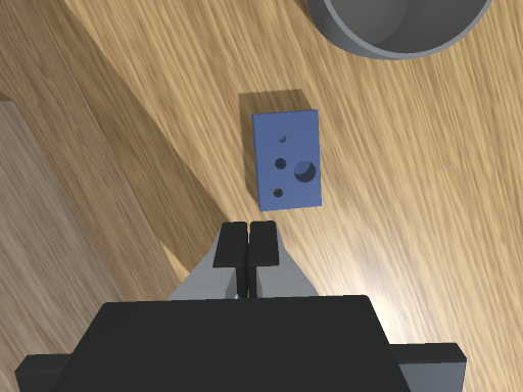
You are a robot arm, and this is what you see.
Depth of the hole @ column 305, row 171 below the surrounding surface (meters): 0.01
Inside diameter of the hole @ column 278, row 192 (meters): 0.01
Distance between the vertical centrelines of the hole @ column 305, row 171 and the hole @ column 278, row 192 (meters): 0.04
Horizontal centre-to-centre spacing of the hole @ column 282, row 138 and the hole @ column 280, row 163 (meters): 0.03
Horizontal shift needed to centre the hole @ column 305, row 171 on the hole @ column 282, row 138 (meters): 0.04
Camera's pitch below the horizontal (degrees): 76
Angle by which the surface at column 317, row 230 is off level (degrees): 0
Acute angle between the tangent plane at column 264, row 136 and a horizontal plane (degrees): 0
